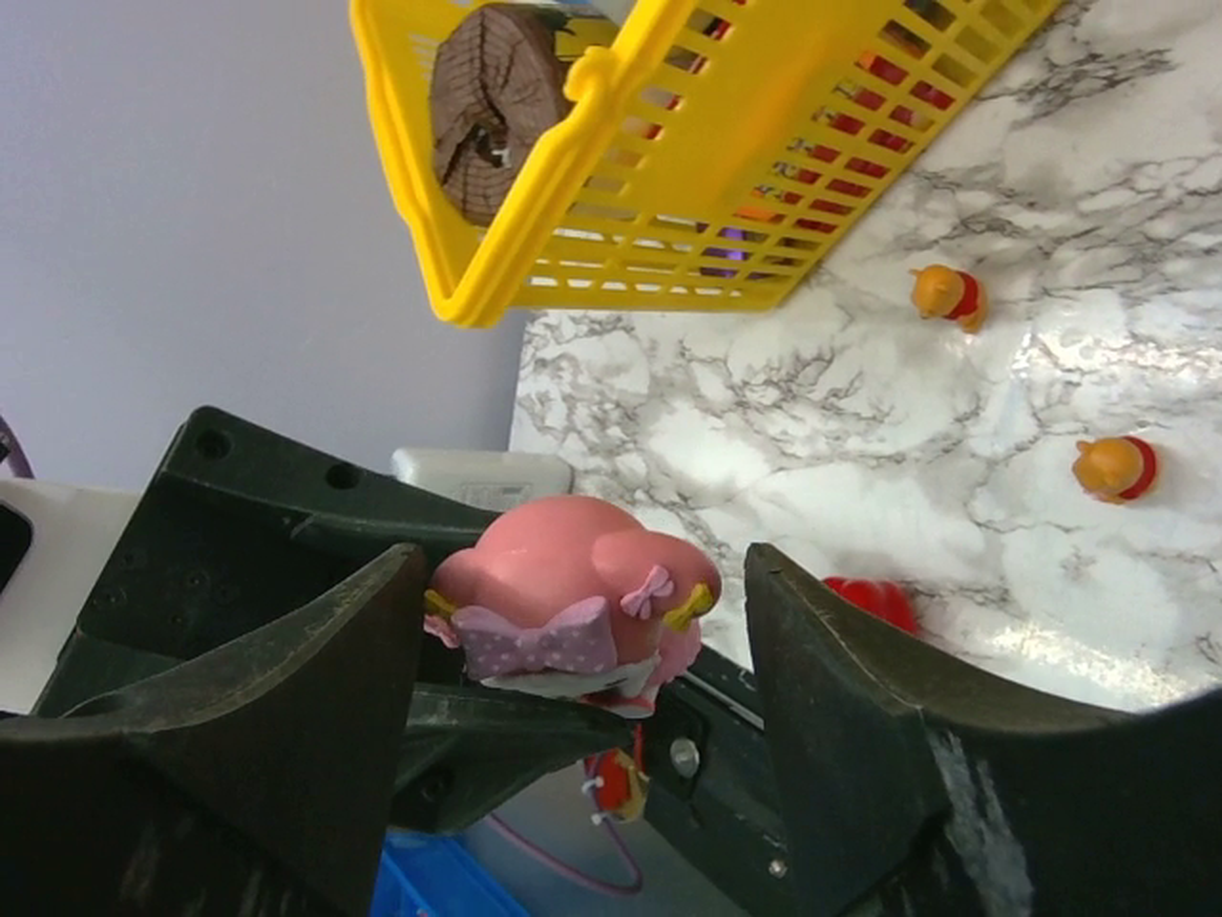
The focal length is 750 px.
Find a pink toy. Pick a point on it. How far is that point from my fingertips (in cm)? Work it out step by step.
Where the fingertips would meet: at (585, 561), depth ≈ 14.9 cm
Pink toy: at (569, 602), depth ≈ 13.3 cm
Ahead = object depth - fingertip depth = 13.3 - 14.9 = -1.6 cm
Right of the fingertips ≈ -0.2 cm
Down from the fingertips ≈ 0.5 cm
Straight-line distance = sqrt(ahead^2 + right^2 + down^2) = sqrt((-1.6)^2 + (-0.2)^2 + 0.5^2) = 1.7 cm
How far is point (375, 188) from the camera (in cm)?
70.3
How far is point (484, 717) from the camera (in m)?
0.154
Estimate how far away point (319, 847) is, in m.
0.094
